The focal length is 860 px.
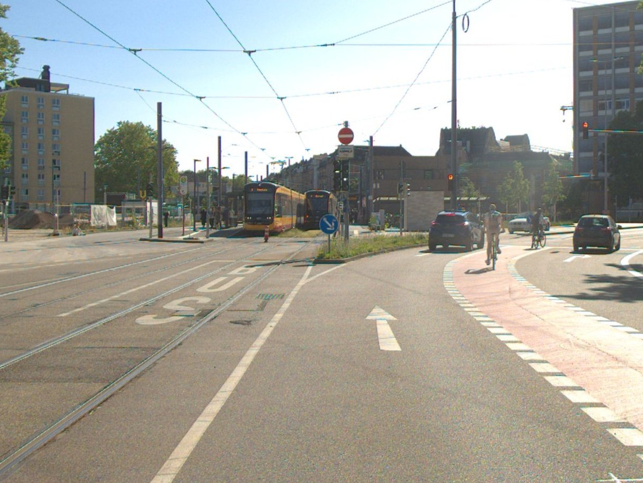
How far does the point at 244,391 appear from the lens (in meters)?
7.47

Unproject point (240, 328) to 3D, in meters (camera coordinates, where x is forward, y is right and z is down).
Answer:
(11.72, -1.08, 1.11)

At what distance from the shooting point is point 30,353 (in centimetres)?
978

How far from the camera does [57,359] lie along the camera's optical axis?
9199 mm

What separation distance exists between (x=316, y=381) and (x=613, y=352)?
3.71 meters

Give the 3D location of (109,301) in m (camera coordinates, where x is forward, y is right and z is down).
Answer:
(15.32, -3.67, 0.99)

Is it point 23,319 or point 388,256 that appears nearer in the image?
point 23,319

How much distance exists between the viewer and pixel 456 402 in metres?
7.10

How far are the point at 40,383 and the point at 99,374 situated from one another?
0.56 m

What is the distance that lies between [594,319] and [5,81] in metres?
73.8

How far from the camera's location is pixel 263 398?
728cm

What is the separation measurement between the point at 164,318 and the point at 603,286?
36.6 feet

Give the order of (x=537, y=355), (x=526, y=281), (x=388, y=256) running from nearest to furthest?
1. (x=537, y=355)
2. (x=526, y=281)
3. (x=388, y=256)

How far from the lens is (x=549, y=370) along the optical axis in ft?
27.9

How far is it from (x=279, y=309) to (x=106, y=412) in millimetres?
7090

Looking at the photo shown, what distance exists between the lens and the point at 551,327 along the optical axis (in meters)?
11.7

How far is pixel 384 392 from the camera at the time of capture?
7467mm

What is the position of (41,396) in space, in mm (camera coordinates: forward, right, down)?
(7531, -2357, 1249)

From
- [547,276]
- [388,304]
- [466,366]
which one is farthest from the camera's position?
[547,276]

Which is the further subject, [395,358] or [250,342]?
[250,342]

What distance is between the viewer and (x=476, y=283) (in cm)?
1987

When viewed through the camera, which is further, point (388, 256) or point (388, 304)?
point (388, 256)

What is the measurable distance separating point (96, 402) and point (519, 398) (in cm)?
353
